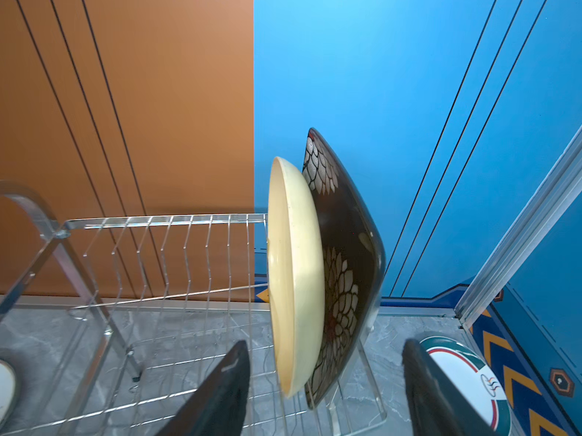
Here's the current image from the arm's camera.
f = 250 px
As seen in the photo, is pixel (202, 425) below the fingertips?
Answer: yes
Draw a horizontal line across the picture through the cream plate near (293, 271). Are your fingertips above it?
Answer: no
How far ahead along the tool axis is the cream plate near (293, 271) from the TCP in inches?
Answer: 2.3
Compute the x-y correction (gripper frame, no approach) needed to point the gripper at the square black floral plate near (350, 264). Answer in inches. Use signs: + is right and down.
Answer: 0.9, 1.6
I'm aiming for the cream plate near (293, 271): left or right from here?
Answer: left
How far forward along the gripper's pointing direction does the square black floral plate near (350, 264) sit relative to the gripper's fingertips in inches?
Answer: 3.9
